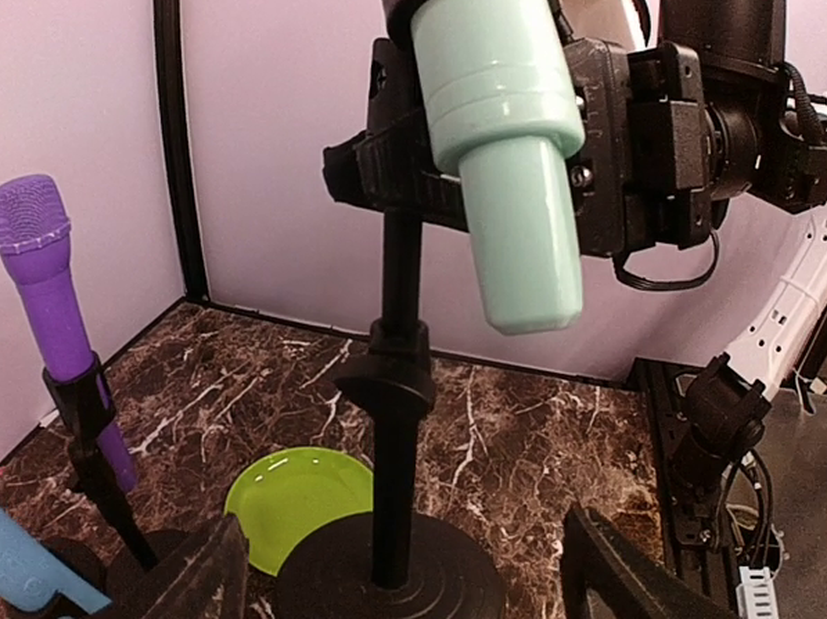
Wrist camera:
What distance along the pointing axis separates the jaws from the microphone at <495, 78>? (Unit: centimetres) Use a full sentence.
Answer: Projected onto the approach axis, the distance from the fingertips to the microphone at <495, 78> comes to 2.8 centimetres.
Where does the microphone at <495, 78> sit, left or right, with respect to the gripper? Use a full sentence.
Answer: The lateral correction needed for the microphone at <495, 78> is to the right.
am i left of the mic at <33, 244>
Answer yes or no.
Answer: No
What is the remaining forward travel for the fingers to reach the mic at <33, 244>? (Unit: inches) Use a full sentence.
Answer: The forward offset of the mic at <33, 244> from the gripper's fingertips along the gripper's pointing direction is 5.0 inches.
